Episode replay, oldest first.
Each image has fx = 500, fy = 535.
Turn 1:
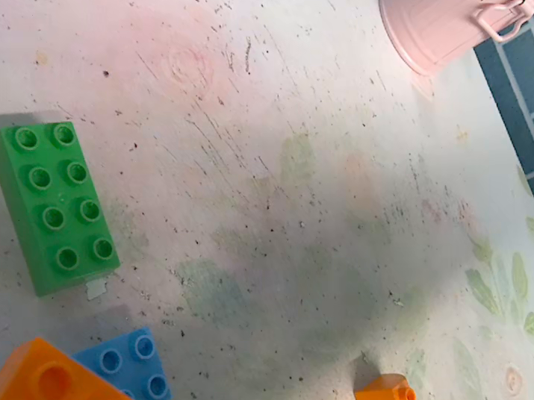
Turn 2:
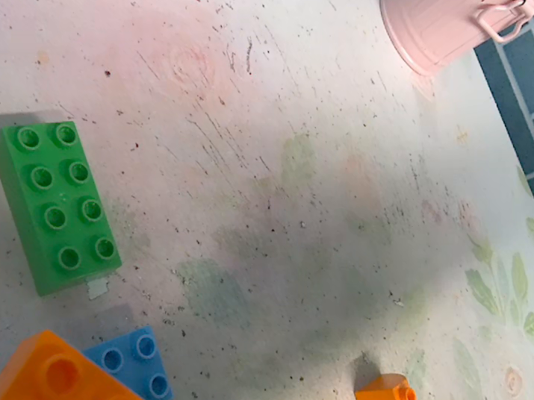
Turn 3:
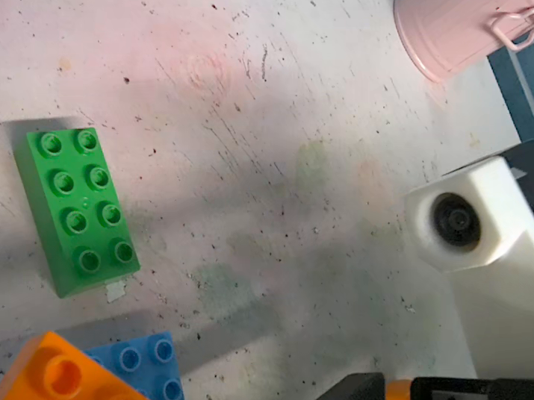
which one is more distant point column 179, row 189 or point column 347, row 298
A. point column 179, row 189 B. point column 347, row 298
B
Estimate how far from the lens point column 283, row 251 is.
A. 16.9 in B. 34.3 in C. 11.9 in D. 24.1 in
C
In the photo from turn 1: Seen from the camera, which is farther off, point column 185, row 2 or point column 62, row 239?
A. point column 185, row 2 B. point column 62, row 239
A
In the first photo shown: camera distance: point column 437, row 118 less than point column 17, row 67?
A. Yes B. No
B
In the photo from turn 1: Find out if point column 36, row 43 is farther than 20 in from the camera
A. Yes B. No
B
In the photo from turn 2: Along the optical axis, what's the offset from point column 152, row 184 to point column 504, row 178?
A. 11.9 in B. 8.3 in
A
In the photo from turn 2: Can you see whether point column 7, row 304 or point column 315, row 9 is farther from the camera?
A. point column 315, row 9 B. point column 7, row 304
A
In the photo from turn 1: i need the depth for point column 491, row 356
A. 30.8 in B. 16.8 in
B
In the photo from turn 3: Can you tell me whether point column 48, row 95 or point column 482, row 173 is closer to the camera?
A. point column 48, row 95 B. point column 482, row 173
B
